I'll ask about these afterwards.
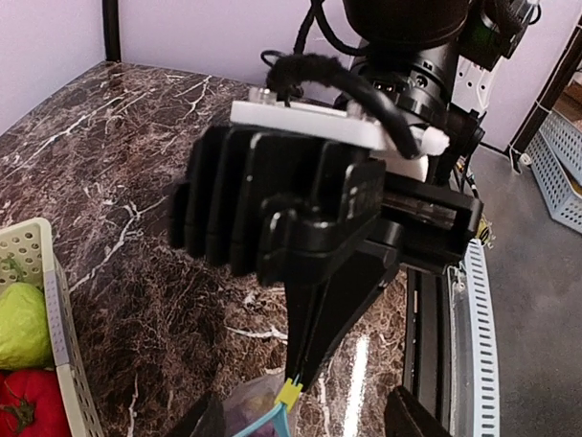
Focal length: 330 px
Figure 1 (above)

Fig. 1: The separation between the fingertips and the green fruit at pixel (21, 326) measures 221 mm.
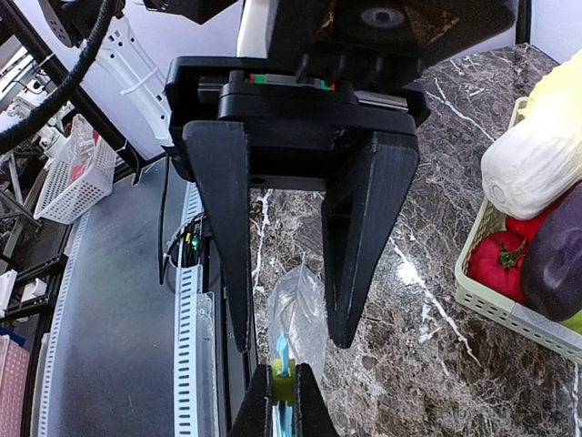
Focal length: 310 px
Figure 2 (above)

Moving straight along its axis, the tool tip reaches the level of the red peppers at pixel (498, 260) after 140 mm.
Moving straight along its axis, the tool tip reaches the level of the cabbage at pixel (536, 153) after 139 mm.
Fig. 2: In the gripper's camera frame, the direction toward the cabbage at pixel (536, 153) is up.
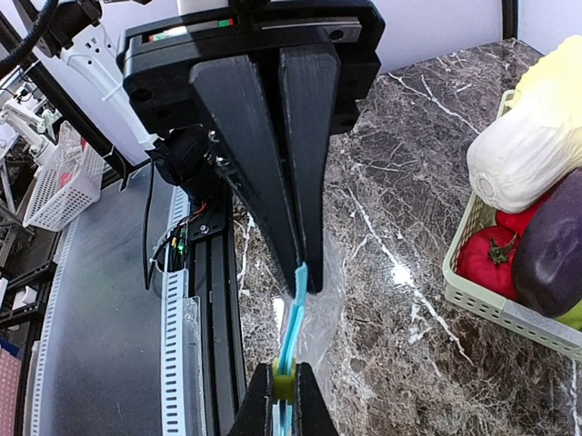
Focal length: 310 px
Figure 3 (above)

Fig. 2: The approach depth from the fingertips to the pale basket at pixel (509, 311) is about 89 mm.
